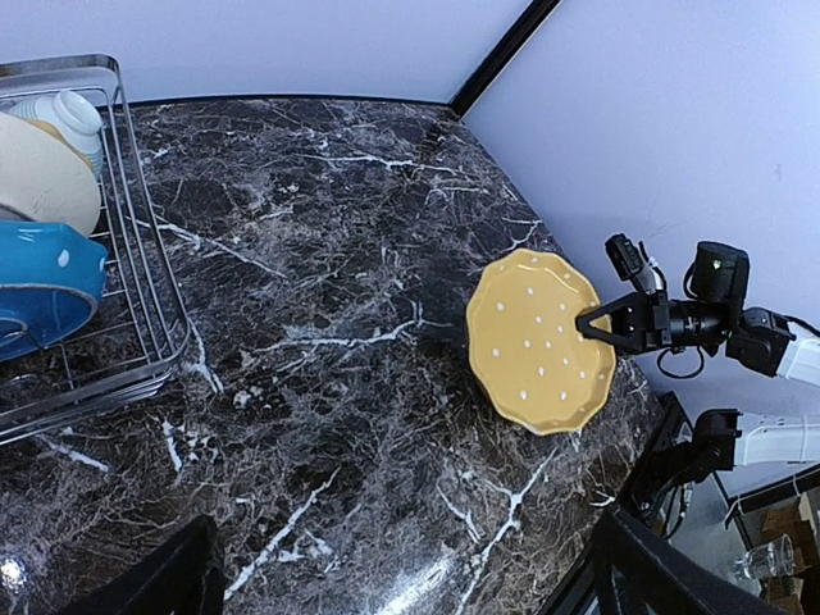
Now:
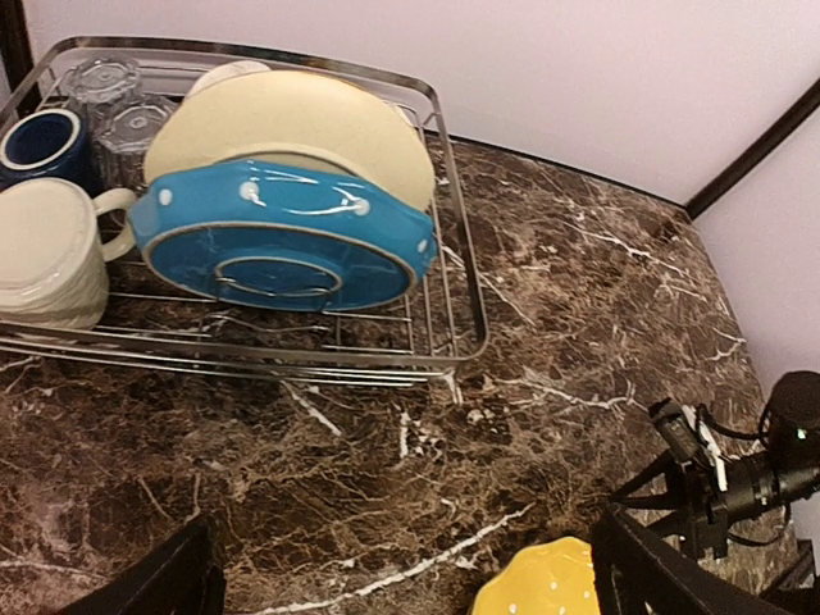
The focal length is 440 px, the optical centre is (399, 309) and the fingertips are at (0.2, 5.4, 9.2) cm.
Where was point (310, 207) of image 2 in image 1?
out of view
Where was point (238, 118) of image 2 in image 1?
out of view
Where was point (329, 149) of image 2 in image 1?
out of view
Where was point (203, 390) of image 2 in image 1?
out of view
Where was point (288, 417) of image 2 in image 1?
[53, 469]
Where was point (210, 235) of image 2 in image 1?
out of view
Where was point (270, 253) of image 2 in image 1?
out of view
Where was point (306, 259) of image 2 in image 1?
out of view
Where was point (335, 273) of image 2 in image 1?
[10, 317]
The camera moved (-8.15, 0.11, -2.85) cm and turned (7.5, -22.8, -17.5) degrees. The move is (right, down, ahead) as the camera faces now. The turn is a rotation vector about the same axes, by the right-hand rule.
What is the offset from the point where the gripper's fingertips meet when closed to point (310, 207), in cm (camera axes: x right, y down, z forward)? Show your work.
Match in image 1: out of view, so can't triangulate
Estimated depth: about 18.7 cm
Right of the camera: about -3.9 cm
Down from the camera: about -4.5 cm
Offset = (right, down, depth) - fingertips = (-3.9, -4.5, 18.7) - (0.2, 5.4, 9.2) = (-4.1, -9.9, 9.5) cm
Would closing now pinch that exact spot? no
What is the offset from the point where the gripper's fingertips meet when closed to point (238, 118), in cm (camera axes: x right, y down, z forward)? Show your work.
Match in image 1: out of view, so can't triangulate
Estimated depth: about 20.6 cm
Right of the camera: about -8.4 cm
Down from the camera: about -10.0 cm
Offset = (right, down, depth) - fingertips = (-8.4, -10.0, 20.6) - (0.2, 5.4, 9.2) = (-8.6, -15.4, 11.4) cm
Would closing now pinch that exact spot? no
